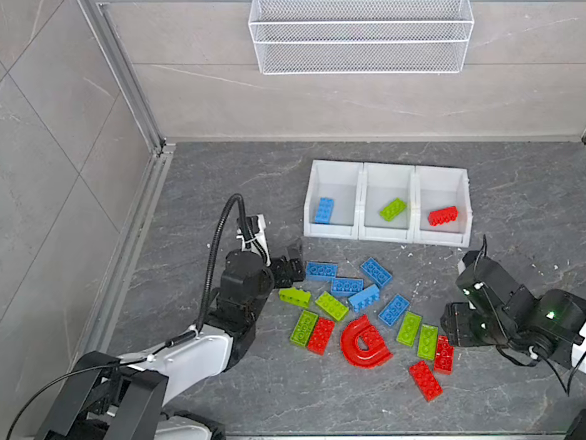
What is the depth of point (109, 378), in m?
0.479
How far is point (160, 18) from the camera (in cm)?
99.5
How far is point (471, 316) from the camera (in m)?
0.713
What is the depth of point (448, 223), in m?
1.053
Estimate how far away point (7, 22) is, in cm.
73.6
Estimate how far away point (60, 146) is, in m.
0.866
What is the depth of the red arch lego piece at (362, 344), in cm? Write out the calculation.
Endpoints: (347, 322), (377, 366)
True span ≈ 9.9 cm
Apparent span = √((377 - 347)² + (366 - 322)²) = 53 px
Focal length ≈ 460 px
Depth = focal length × true span / apparent span = 460 × 9.9 / 53 = 85.9 cm
